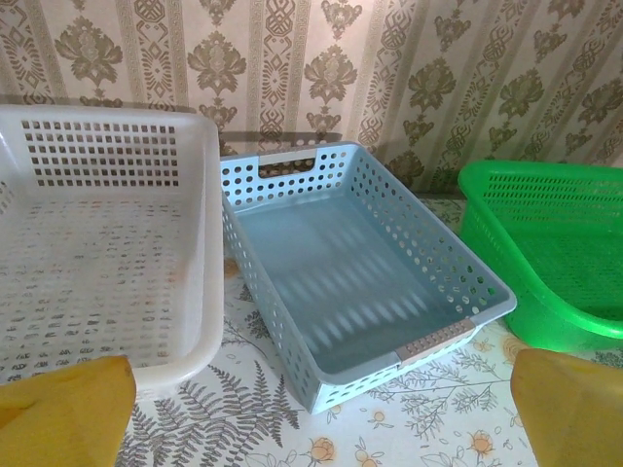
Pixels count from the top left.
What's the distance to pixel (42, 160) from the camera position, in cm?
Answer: 44.6
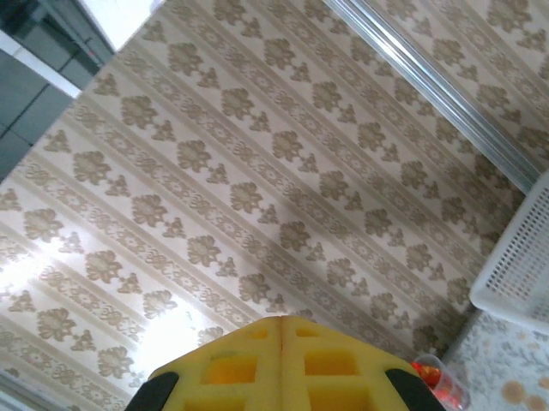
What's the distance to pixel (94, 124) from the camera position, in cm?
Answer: 63.8
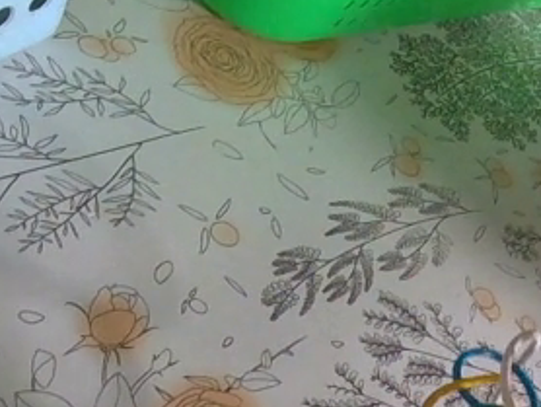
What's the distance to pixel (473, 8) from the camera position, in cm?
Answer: 35.7
